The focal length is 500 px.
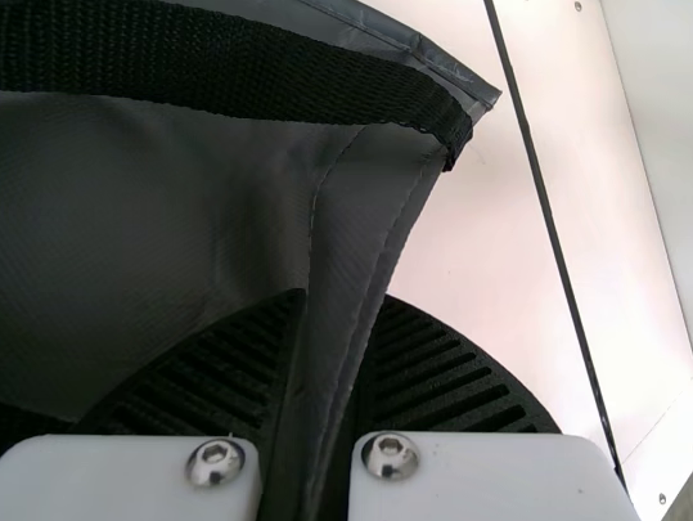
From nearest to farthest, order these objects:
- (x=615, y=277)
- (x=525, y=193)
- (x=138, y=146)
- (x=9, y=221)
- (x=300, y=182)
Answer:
1. (x=9, y=221)
2. (x=138, y=146)
3. (x=300, y=182)
4. (x=525, y=193)
5. (x=615, y=277)

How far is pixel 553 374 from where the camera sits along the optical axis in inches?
20.35

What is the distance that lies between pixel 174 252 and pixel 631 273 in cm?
63.0

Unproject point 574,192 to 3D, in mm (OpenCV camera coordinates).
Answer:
(276, -83, 594)

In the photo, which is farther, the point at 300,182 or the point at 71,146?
the point at 300,182

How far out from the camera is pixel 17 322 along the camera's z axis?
189 millimetres

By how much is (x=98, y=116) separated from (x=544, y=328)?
1.498ft

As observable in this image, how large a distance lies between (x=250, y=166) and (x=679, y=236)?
0.708 metres

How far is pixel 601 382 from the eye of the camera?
0.570 metres

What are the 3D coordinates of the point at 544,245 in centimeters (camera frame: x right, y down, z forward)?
(21.8, -1.7, 54.1)

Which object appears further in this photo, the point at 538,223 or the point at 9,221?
the point at 538,223

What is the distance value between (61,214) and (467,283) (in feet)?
1.127

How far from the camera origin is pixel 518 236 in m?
0.515

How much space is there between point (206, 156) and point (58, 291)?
0.087m

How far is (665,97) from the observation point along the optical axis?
0.680 meters

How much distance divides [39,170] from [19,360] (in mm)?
73

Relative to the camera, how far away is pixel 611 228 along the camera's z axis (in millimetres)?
638

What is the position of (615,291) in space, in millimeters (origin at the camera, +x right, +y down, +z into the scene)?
(342, 39, 619)

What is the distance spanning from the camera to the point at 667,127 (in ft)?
2.252

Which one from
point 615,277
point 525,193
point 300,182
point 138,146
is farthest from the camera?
point 615,277

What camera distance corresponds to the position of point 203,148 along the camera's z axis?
24.0 cm

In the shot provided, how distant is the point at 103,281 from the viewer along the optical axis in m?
0.207

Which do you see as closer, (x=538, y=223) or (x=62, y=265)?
(x=62, y=265)
